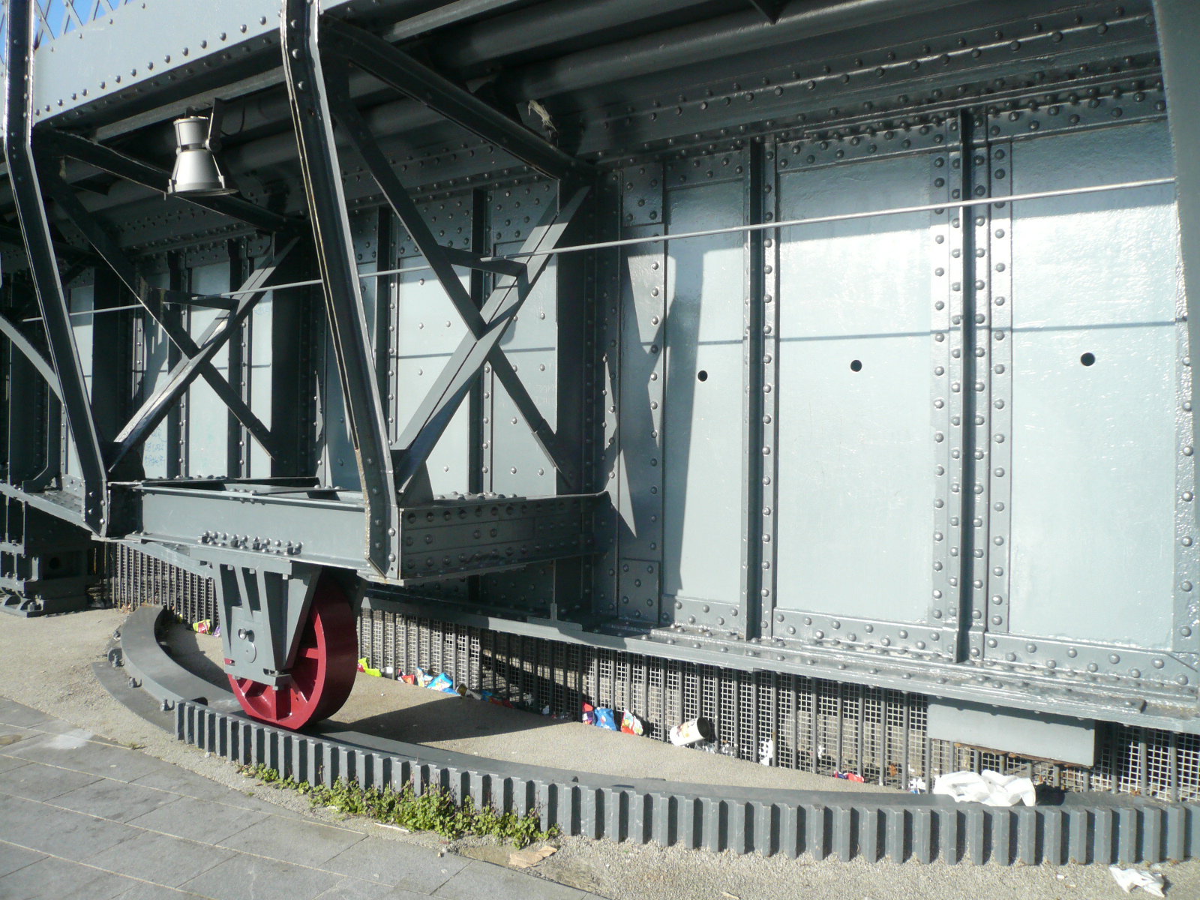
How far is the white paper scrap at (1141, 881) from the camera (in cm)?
341.2
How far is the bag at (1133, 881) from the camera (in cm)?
341.2
